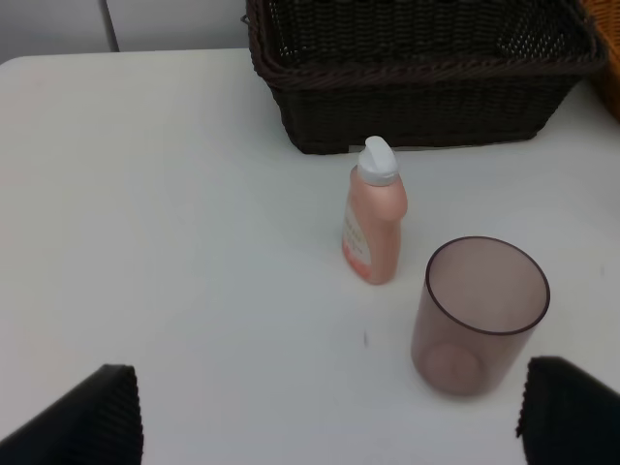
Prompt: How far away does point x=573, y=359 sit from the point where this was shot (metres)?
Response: 0.423 m

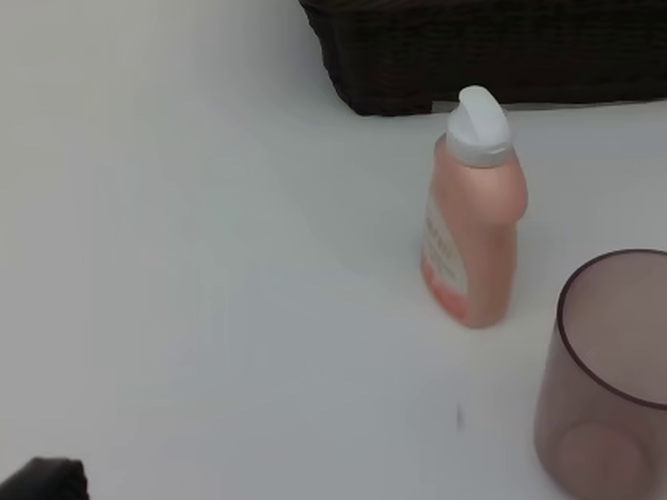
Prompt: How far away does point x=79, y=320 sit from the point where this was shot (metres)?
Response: 0.470 m

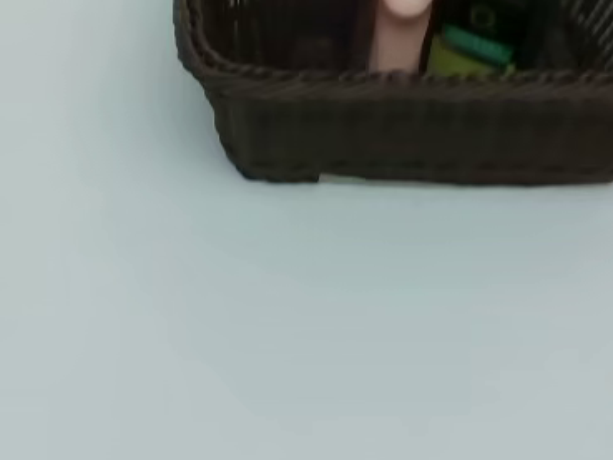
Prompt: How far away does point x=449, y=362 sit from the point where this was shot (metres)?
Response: 0.531 m

